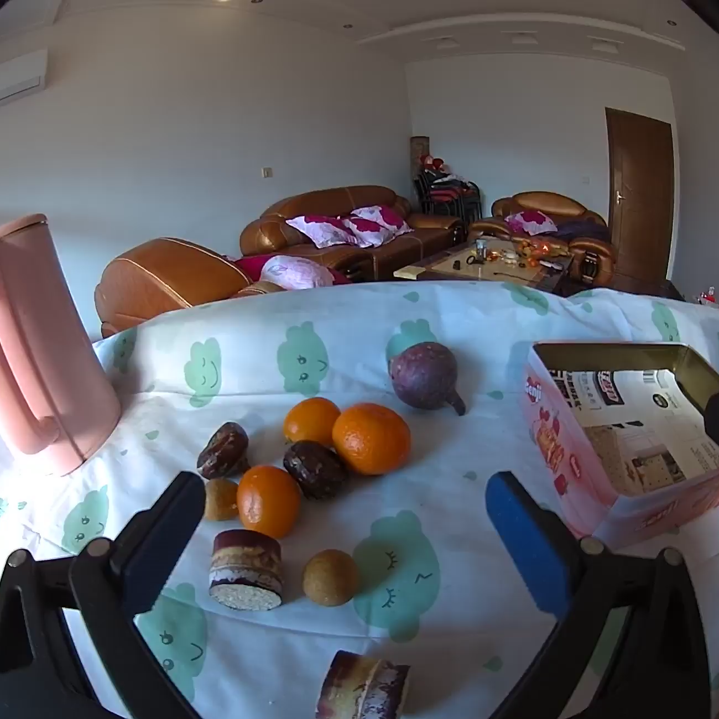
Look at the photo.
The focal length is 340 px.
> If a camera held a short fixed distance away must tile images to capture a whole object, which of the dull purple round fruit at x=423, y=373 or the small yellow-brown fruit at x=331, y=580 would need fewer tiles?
the small yellow-brown fruit
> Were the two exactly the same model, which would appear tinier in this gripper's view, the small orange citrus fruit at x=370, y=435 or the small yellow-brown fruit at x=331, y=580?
the small orange citrus fruit
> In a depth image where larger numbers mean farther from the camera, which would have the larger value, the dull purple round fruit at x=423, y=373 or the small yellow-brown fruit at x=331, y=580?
the dull purple round fruit
